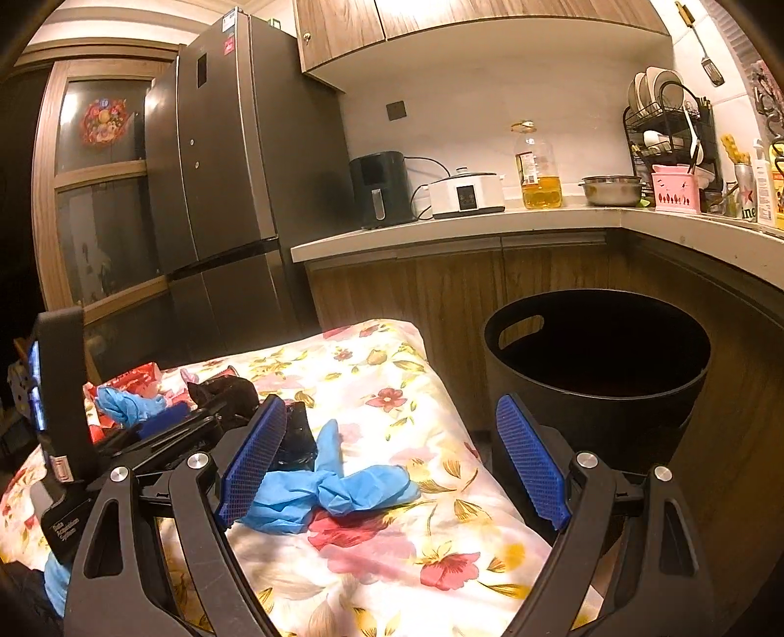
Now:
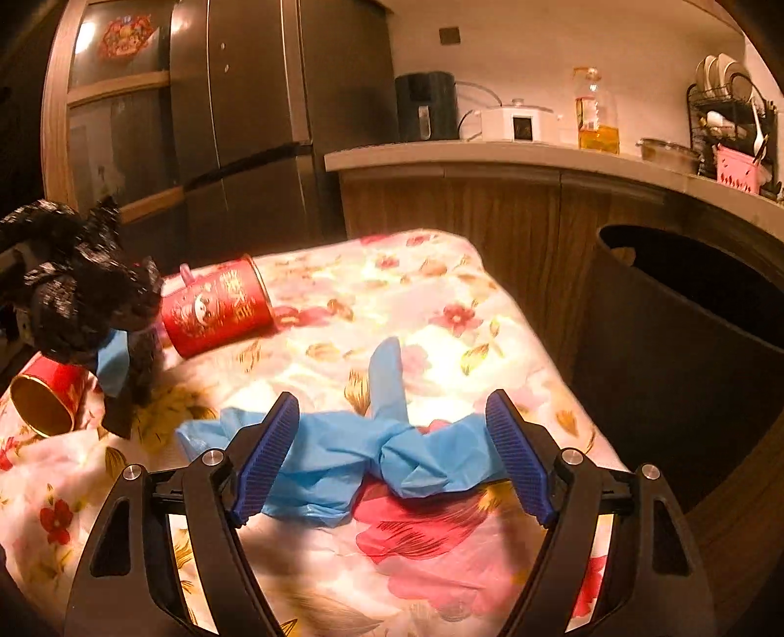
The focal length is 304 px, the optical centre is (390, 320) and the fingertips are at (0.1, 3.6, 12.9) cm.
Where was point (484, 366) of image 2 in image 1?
[401, 434]
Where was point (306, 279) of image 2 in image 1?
[279, 374]
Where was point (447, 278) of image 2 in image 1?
[386, 365]
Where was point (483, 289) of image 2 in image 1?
[413, 372]
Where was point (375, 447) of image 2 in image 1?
[315, 486]
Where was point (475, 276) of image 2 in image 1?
[408, 361]
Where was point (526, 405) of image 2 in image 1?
[422, 459]
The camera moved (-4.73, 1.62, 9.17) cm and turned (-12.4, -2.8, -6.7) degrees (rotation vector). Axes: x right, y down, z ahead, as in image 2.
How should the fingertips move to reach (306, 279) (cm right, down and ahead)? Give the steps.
In image 1: (279, 374)
Lens distortion: too large to triangulate
Depth: about 34.2 cm
Right of the camera: about -9.7 cm
Down from the camera: about -4.9 cm
Offset = (right, down, depth) - fingertips = (-9.7, -4.9, 34.2) - (0.1, 3.6, 12.9) = (-9.8, -8.5, 21.3) cm
Would closing now pinch that exact spot? no
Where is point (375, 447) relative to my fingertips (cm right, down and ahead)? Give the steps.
In image 1: (315, 486)
Lens distortion: too large to triangulate
Depth: about 11.6 cm
Right of the camera: about -0.6 cm
Down from the camera: about 5.2 cm
Offset = (right, down, depth) - fingertips = (-0.6, 5.2, 11.6) - (0.1, 3.6, 12.9) = (-0.7, 1.6, -1.3) cm
Would closing now pinch that exact spot? maybe
